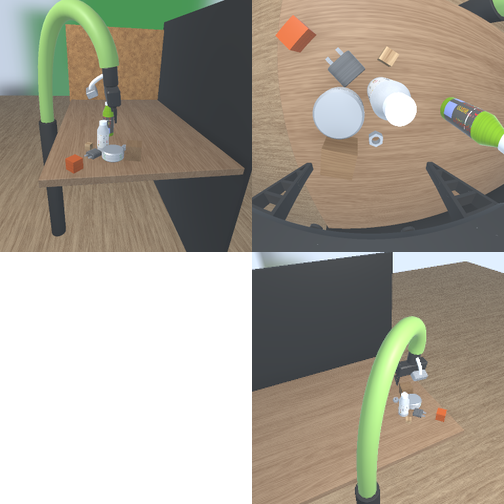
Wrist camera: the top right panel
Which is farther out, the block located at <338, 157> or the nut located at <376, 142>?
Answer: the nut
Which is farther out, the cube located at <388, 56> or the spot at pixel <277, 157>?
Answer: the spot at pixel <277, 157>
Which is farther out, the bottle located at <394, 104> or the charger located at <345, 68>?
Answer: the charger
Which is farther out, the spot at pixel <306, 115> or the spot at pixel <394, 106>?
Answer: the spot at pixel <306, 115>
Which is farther out, the spot at pixel <442, 69> or the spot at pixel <310, 35>?
Answer: the spot at pixel <442, 69>
Which is farther out, the spot at pixel <336, 219> or the can located at <338, 113>?
Answer: the spot at pixel <336, 219>
From the block located at <338, 157>, how far is the spot at pixel <336, 219>?
Answer: approximately 33.7 cm
Find the depth of the spot at pixel <255, 86>.
Answer: approximately 78.3 cm
